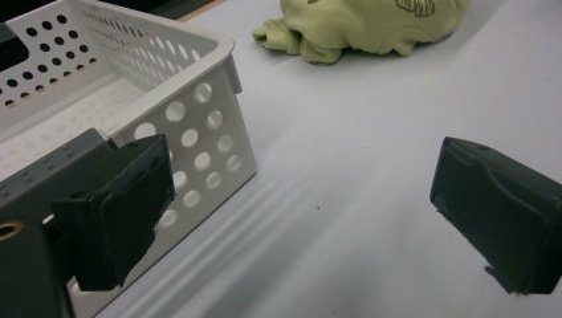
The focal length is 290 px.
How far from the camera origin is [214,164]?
5.85 inches

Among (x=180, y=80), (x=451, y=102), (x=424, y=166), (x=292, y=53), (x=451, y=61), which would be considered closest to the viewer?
(x=180, y=80)

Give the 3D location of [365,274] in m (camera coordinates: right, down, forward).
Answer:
(0.037, 0.051, 0.126)

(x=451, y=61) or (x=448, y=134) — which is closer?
(x=448, y=134)

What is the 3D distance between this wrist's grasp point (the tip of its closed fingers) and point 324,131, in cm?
8.7

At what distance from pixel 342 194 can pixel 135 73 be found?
0.22m

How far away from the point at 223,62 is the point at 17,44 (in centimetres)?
29.9

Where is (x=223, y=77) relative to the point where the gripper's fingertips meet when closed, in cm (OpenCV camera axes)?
(-3.5, -3.8, 1.5)

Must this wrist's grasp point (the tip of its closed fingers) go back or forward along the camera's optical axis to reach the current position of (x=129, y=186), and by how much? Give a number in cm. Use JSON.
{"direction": "back", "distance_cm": 4.1}

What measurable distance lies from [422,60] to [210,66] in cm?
18.6

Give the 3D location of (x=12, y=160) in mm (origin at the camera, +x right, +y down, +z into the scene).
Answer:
(-243, 2, 258)

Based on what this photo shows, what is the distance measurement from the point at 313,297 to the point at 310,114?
12.6cm

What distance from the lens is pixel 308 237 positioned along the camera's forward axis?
14.4 cm

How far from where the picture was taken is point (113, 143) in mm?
96

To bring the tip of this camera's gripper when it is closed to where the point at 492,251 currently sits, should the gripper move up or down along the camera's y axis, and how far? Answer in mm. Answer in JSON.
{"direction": "down", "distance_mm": 21}

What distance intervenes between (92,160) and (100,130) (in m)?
0.01

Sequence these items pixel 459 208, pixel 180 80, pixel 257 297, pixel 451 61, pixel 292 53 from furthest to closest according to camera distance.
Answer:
pixel 292 53
pixel 451 61
pixel 257 297
pixel 180 80
pixel 459 208

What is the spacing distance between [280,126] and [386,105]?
0.247 feet

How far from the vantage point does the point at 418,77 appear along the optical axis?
213 mm

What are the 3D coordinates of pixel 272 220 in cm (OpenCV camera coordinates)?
(-0.5, 3.3, 15.5)

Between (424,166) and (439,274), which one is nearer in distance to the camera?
(439,274)

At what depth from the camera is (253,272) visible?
0.449 feet

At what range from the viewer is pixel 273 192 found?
6.58 inches

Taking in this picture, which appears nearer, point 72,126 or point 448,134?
point 448,134

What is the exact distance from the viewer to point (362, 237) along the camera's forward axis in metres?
0.14

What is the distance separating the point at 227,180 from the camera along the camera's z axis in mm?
161

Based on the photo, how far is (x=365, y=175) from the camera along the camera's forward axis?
16.2 cm
